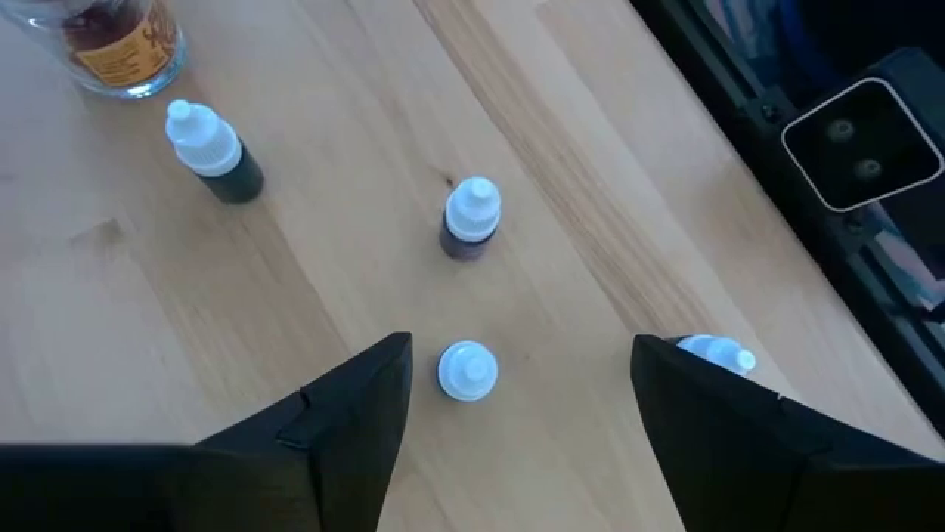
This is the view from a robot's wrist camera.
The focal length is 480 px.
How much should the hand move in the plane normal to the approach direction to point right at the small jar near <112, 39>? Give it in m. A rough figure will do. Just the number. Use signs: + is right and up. -0.13, 0.07
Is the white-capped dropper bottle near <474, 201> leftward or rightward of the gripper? left
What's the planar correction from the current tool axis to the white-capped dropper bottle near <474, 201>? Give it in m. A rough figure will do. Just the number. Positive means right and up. -0.01, 0.03
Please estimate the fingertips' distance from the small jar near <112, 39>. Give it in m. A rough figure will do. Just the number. 0.16
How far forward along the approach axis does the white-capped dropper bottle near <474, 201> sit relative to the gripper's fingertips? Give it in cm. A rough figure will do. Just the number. 4
